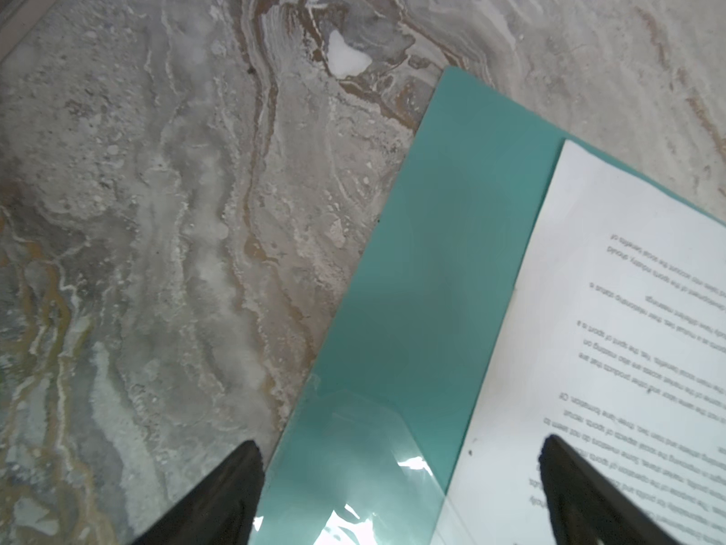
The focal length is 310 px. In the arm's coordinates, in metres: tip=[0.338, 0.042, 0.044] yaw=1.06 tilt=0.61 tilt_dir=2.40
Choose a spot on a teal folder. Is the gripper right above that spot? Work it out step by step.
Teal folder: at (401, 364)
Going straight down, the gripper lands at: (384, 422)
Error right in the image ~ 0.008 m
Error up in the image ~ 0.022 m
Image right, in the arm's axes = (cos(yaw), sin(yaw)) = (cos(1.06), sin(1.06)) = (0.489, 0.872)
Image up, in the arm's axes = (-sin(yaw), cos(yaw)) = (-0.872, 0.489)
Move = error right * image right + error up * image up = 0.008 * (0.489, 0.872) + 0.022 * (-0.872, 0.489) = (-0.015, 0.018) m
Target = tip + move = (0.338, 0.042) + (-0.015, 0.018) = (0.323, 0.060) m
Length of the move = sqrt((-0.015)**2 + 0.018**2) = 0.023 m
Lined up (within 0.02 m)? 0.023 >= 0.02, so no
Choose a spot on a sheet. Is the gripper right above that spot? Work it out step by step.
Sheet: at (667, 353)
Going straight down, the gripper lands at: (384, 422)
Error right in the image ~ 0.142 m
Error up in the image ~ 0.023 m
Image right, in the arm's axes = (cos(yaw), sin(yaw)) = (cos(1.06), sin(1.06)) = (0.489, 0.872)
Image up, in the arm's axes = (-sin(yaw), cos(yaw)) = (-0.872, 0.489)
Move = error right * image right + error up * image up = 0.142 * (0.489, 0.872) + 0.023 * (-0.872, 0.489) = (0.049, 0.135) m
Target = tip + move = (0.338, 0.042) + (0.049, 0.135) = (0.387, 0.177) m
Length of the move = sqrt(0.049**2 + 0.135**2) = 0.144 m
Lined up (within 0.02 m)? 0.144 >= 0.02, so no
